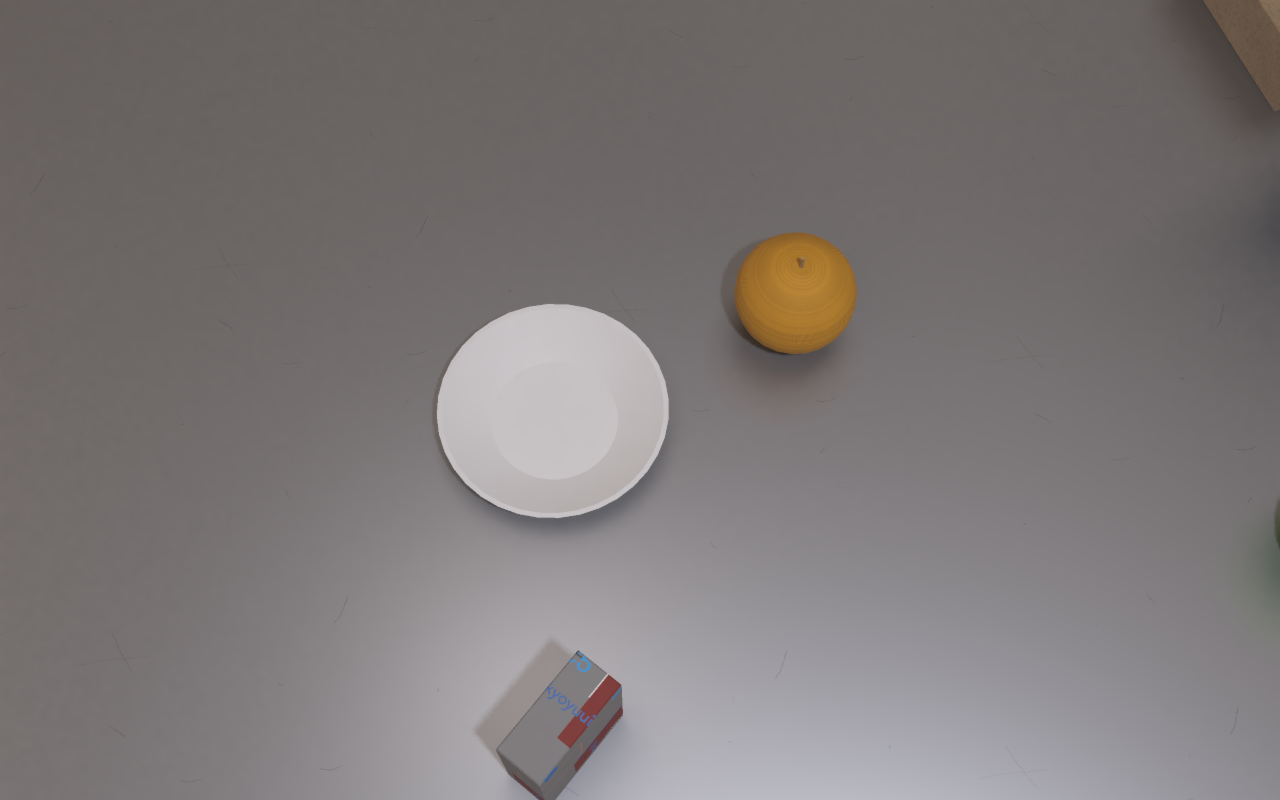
Farther one, the plate at (552, 410) or the box at (562, 728)?
A. the plate
B. the box
A
So how far is the point at (644, 450) from the point at (592, 457)?
A. 0.015 metres
B. 0.023 metres
C. 0.035 metres
C
depth from camera for the point at (658, 562)
A. 0.873 metres
B. 0.397 metres
A
Distance of the point at (536, 305) from the lens?
A. 0.586 metres
B. 0.940 metres
C. 2.420 metres
D. 1.508 metres
B
Q: distance between the box at (562, 728) and the plate at (552, 410)?
A. 0.227 metres
B. 0.391 metres
A
Figure out whether the point at (1084, 785) or the point at (965, 45) is nearer the camera.
A. the point at (1084, 785)
B. the point at (965, 45)
A
How far does the point at (592, 457) lie from the point of view of this shot?
A. 0.598 metres
B. 0.267 metres
C. 0.895 metres
D. 0.400 metres
C
